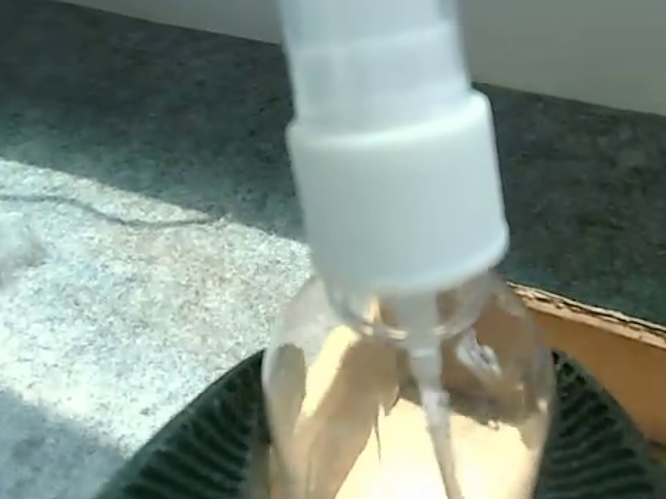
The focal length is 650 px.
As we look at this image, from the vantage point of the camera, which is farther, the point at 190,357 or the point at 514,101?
the point at 514,101

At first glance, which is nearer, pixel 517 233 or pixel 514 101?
pixel 517 233

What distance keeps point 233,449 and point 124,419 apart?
0.102m

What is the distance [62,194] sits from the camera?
0.832ft

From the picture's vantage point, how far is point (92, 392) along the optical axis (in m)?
0.195

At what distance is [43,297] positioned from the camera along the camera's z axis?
0.723 feet

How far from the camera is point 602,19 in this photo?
23.6cm

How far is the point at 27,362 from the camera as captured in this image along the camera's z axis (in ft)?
0.669

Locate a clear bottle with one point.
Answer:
(345, 419)

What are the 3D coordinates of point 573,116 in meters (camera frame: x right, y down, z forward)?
(0.097, -0.054, 0.255)

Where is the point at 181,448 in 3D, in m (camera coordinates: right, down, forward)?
(-0.021, 0.028, 0.095)

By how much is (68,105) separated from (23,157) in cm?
3.5

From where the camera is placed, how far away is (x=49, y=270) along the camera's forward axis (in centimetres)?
22.8

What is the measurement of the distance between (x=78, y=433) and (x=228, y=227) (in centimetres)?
8.2

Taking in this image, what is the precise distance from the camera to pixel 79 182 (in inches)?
10.13

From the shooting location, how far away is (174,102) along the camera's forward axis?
286mm

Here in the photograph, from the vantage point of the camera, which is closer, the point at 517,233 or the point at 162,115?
the point at 517,233
